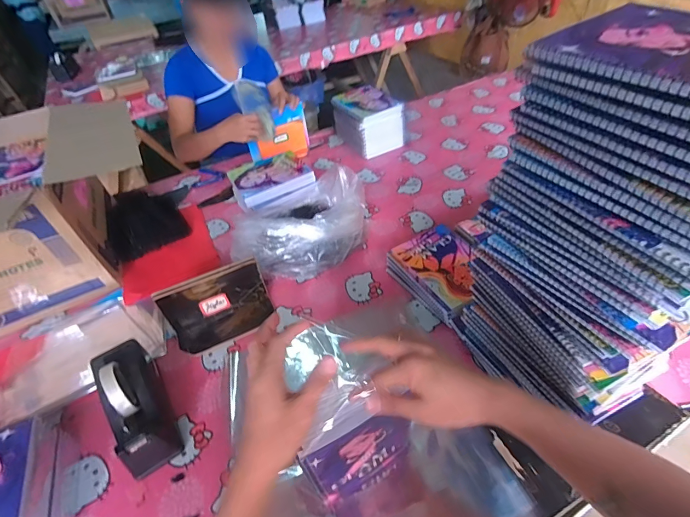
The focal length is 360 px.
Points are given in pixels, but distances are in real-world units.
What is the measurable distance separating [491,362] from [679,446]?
137.1 centimetres

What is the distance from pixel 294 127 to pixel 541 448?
1.114m

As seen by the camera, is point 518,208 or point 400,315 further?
point 400,315

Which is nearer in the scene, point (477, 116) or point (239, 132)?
point (239, 132)

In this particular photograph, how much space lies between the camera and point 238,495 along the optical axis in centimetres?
31.1

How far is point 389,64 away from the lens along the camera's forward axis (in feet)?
8.511

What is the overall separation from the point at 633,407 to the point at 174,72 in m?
1.428

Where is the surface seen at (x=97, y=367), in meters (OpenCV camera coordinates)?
(-0.425, 0.186, 0.625)

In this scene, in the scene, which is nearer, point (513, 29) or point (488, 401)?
point (488, 401)

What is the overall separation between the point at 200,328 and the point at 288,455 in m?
0.491

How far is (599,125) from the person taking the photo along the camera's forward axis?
0.291m

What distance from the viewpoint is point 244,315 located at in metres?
0.774

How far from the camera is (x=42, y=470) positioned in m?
0.519

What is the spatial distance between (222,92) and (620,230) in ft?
4.193

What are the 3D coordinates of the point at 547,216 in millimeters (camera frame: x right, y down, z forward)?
(199, -42, 357)

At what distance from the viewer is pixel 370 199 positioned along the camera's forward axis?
3.399ft

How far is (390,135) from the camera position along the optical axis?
118.8cm

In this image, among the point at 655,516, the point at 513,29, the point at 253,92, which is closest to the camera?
the point at 655,516

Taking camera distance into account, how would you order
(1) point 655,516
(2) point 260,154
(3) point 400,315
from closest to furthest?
(1) point 655,516, (3) point 400,315, (2) point 260,154

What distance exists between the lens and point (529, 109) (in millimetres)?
338

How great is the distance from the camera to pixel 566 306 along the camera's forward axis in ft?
1.300

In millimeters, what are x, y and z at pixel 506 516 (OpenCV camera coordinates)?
(305, 486, 686)

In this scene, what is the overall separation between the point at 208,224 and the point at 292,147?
402mm
